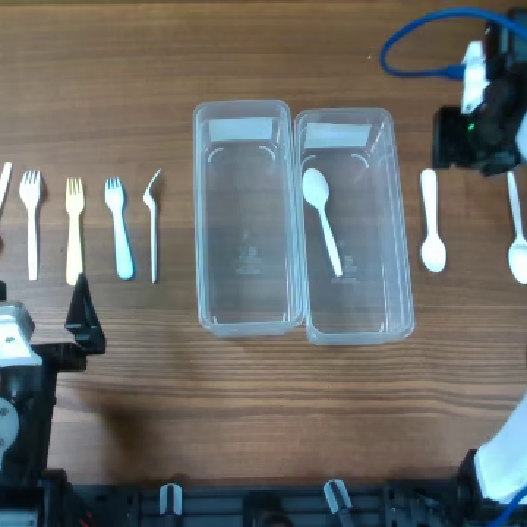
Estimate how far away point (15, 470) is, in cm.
61.1
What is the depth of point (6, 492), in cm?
64.4
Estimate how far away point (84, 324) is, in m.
0.68
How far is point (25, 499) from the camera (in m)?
0.63
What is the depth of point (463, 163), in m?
0.77
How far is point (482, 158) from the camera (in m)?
0.76
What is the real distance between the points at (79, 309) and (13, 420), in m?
0.14
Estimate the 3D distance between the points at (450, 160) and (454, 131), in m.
0.04
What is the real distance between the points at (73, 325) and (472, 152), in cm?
47.9
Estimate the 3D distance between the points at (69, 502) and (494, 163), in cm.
60.2
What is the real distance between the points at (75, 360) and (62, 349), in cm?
3.0
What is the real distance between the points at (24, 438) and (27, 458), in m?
0.05
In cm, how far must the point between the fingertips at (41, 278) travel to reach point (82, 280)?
5.3
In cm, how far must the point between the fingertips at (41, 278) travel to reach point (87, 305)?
6.2
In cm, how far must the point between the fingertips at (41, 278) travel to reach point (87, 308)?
6.4
